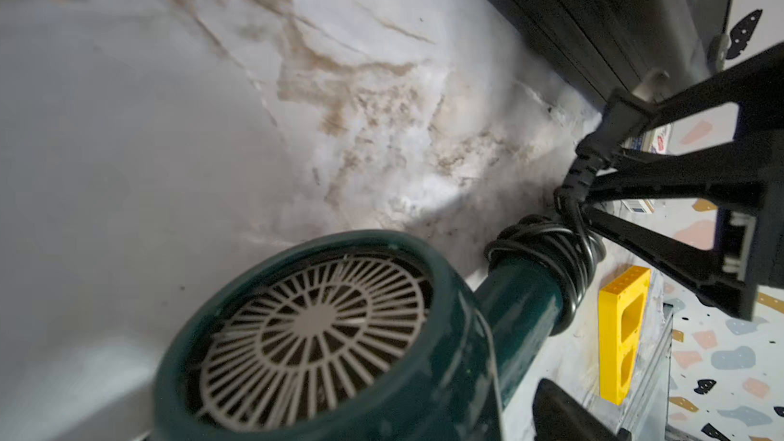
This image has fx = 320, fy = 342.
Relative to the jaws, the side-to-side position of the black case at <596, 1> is 90 mm to the right.
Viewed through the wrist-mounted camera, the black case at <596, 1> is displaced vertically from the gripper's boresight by 102 mm up.
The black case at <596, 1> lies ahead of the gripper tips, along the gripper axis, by 94 mm.
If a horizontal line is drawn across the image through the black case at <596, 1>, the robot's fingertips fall below it.
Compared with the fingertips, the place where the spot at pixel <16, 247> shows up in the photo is higher.
